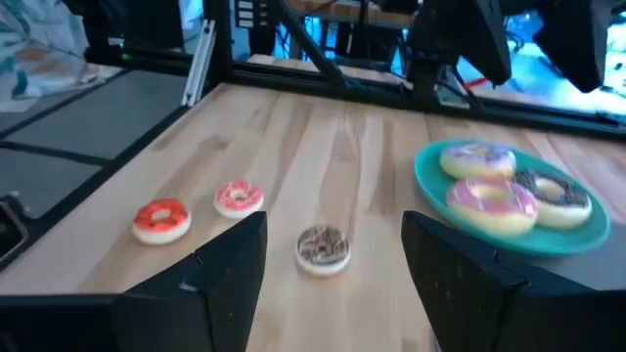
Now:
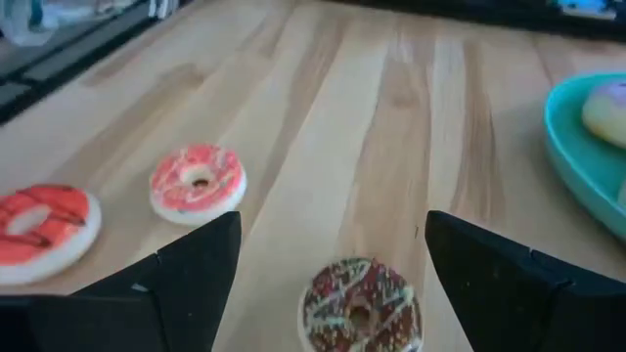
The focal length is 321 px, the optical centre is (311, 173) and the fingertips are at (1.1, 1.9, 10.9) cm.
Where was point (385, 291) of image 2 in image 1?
[333, 236]
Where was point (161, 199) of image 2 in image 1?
[223, 205]
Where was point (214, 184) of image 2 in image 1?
[248, 198]
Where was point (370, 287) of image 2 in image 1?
[326, 236]
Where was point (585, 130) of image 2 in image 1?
[441, 170]
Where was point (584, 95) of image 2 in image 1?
[439, 151]
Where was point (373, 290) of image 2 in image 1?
[327, 237]
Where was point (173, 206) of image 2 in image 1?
[229, 209]
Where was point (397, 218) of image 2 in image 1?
[341, 215]
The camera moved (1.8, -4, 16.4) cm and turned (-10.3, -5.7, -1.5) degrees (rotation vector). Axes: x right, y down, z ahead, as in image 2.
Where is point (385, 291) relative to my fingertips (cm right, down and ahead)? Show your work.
Match in image 1: (333, 236)
Lens distortion: small
Without the rotation = (333, 236) rotated by (10.3, 5.7, 1.5) degrees = (364, 179)
Disparity in y = 179 - 291 = -112 px
Pixels from centre = 179 - 173 = 6 px
Depth = (focal length * move down - pixels from centre * move ahead) / disparity = (321 * (-4) - 6 * 16.4) / (-112) = (-1284 - 98.4) / (-112) = -1382.4 / (-112) = 12.3 cm
Right of the camera = (x - centre x) * depth / focal length = (385 - 311) * 12.3 / 321 = 2.8 cm
Down from the camera = (y - centre y) * depth / focal length = (291 - 173) * 12.3 / 321 = 4.5 cm
Offset = (right, down, depth) - fingertips = (2.8, 4.5, 12.3) - (1.1, 1.9, 10.9) = (1.7, 2.6, 1.4) cm
Would closing now pinch that exact spot? no
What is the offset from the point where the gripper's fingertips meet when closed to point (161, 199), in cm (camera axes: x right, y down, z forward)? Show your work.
Match in image 1: (223, 205)
Lens distortion: small
Without the rotation = (223, 205) rotated by (10.3, 5.7, 1.5) degrees = (257, 145)
Disparity in x = 257 - 161 = 96 px
Pixels from centre = 257 - 311 = -54 px
Depth = (focal length * move right - pixels from centre * move ahead) / disparity = (321 * 1.8 - (-54) * 16.4) / 96 = (577.8 - (-885.6)) / 96 = 1463.4 / 96 = 15.2 cm
Right of the camera = (x - centre x) * depth / focal length = (161 - 311) * 15.2 / 321 = -7.1 cm
Down from the camera = (y - centre y) * depth / focal length = (199 - 173) * 15.2 / 321 = 1.2 cm
Offset = (right, down, depth) - fingertips = (-7.1, 1.2, 15.2) - (1.1, 1.9, 10.9) = (-8.2, -0.7, 4.3) cm
Would closing now pinch that exact spot? no
